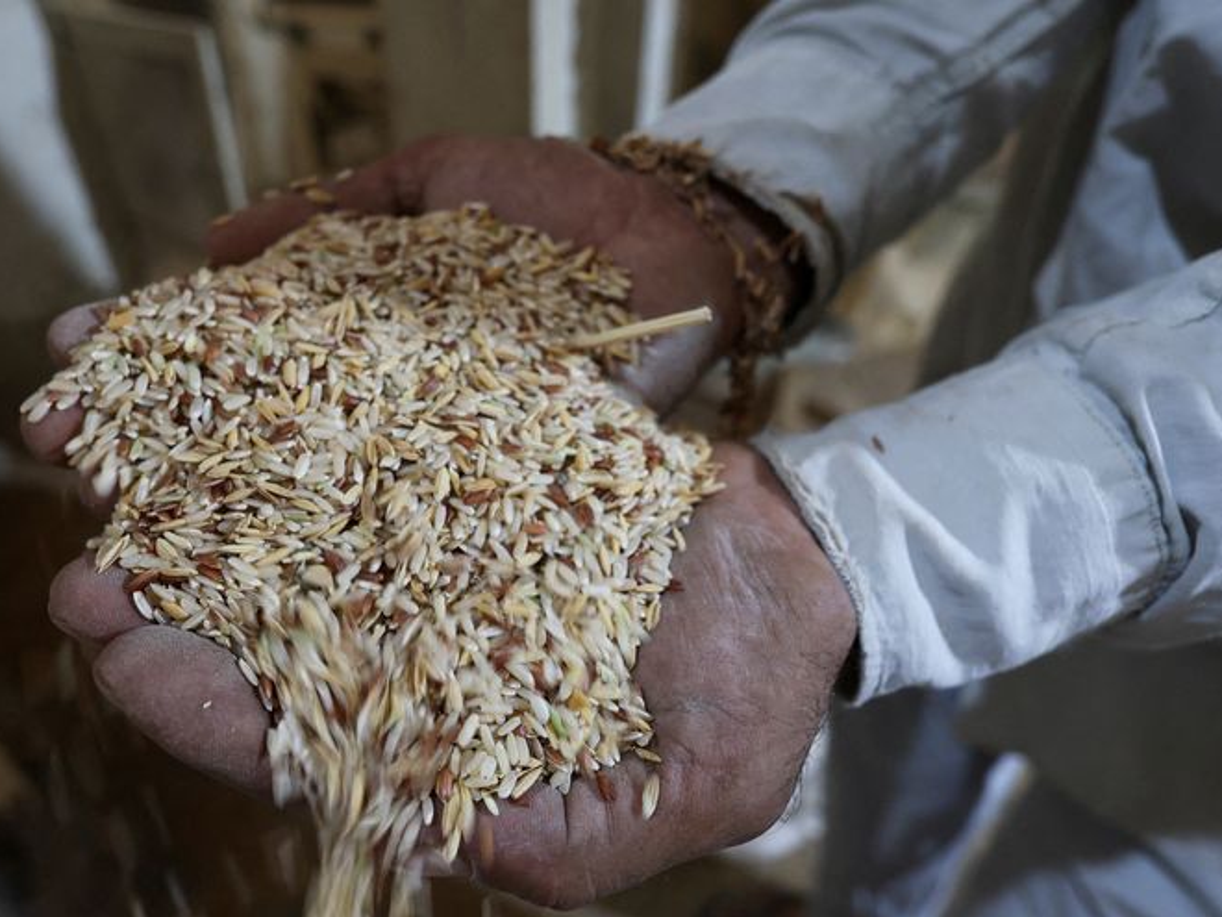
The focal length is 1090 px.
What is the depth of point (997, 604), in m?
0.227
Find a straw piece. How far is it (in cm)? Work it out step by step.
Location: (643, 328)
Endpoints: (565, 345), (711, 314)
Size in pixels = sqrt((711 - 565)^2 + (345 - 314)^2) = 149 px
True size: about 3.7 cm
Distance from the camera = focal length * true size / size in pixels = 1090 * 3.7 / 149 = 27.1 cm
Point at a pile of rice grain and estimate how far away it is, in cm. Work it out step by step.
Location: (391, 525)
Endpoints: (308, 225), (469, 830)
Size in pixels = sqrt((469 - 308)^2 + (830 - 225)^2) = 626 px
True size: about 13.4 cm
Distance from the camera = focal length * true size / size in pixels = 1090 * 13.4 / 626 = 23.3 cm
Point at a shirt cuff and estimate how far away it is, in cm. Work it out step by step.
Location: (982, 519)
Endpoints: (815, 534), (1159, 501)
Size in pixels = sqrt((1159 - 815)^2 + (534 - 501)^2) = 346 px
True size: about 7.3 cm
Distance from the camera = focal length * true size / size in pixels = 1090 * 7.3 / 346 = 23.0 cm
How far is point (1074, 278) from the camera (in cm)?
30.8
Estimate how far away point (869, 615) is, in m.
0.227
